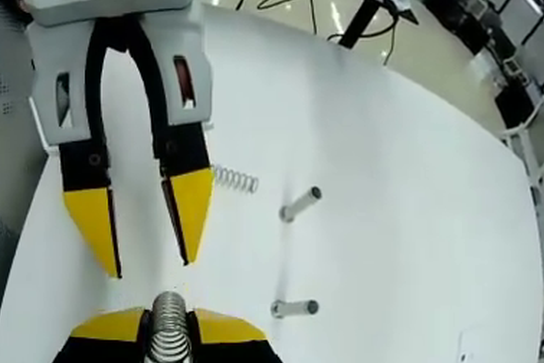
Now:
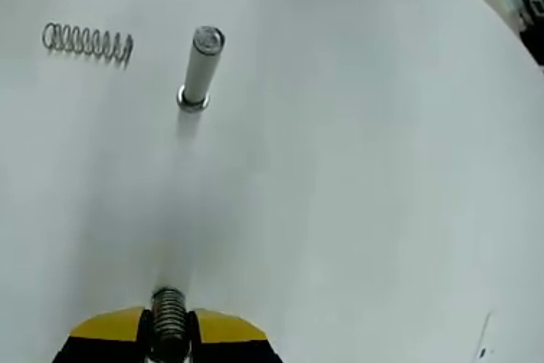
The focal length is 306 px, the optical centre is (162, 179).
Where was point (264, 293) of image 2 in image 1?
[325, 318]
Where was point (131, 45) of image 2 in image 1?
[252, 183]
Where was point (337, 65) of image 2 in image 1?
[354, 191]
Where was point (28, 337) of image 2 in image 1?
hidden
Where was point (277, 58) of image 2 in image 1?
[324, 191]
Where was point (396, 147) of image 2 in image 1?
[386, 235]
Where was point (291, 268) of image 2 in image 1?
[337, 304]
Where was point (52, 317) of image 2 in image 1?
hidden
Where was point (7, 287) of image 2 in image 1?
hidden
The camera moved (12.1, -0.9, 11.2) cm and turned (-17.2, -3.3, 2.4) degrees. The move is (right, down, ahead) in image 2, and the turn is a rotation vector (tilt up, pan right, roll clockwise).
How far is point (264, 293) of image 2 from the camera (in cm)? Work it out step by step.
Same point in image 1: (325, 318)
Lens distortion: too large to triangulate
Depth ≈ 14.6 cm
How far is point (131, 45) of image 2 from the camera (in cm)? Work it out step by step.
Same point in image 1: (252, 183)
Lens distortion: too large to triangulate
Depth ≈ 16.2 cm
